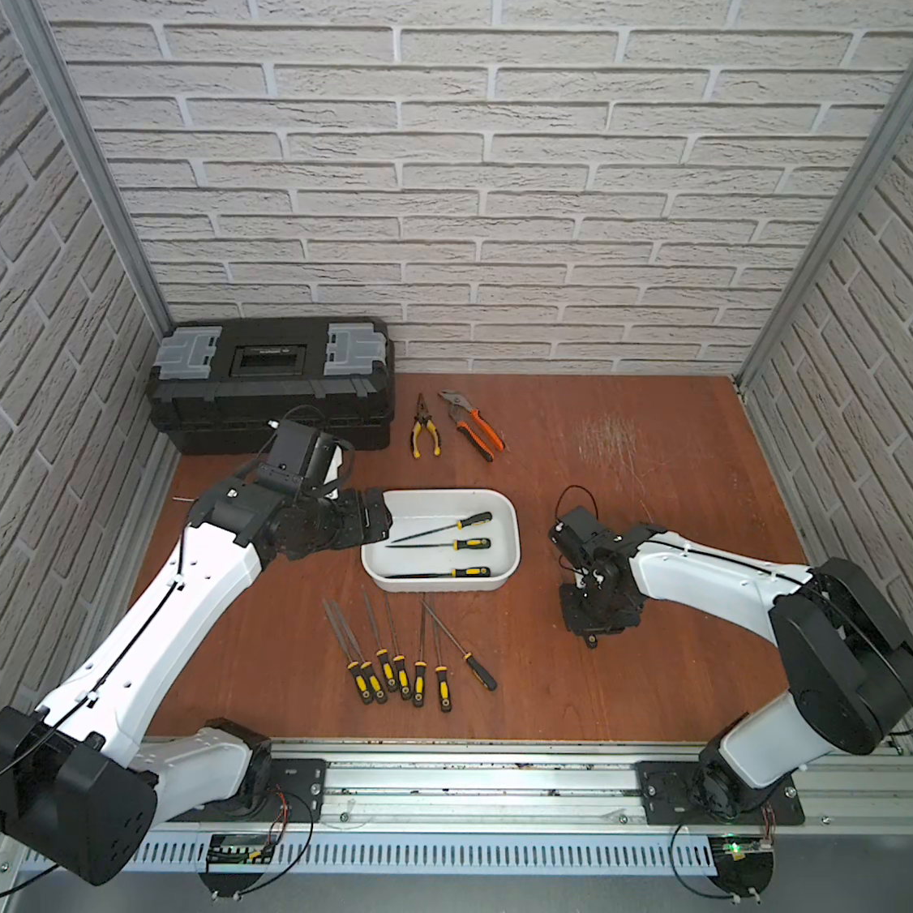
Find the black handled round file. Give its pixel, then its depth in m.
(486, 679), 0.840 m
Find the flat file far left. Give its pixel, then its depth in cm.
(357, 670), 84.9 cm
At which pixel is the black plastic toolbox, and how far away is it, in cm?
(336, 375), 100.1 cm
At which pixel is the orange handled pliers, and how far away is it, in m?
(462, 413), 1.160 m
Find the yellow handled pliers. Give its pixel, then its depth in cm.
(422, 418), 114.4 cm
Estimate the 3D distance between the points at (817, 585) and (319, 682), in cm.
64.6
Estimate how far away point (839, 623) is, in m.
0.519
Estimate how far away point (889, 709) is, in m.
0.452
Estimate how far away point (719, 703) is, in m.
0.835
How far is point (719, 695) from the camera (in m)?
0.844
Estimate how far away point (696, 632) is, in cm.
89.9
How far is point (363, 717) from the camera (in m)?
0.819
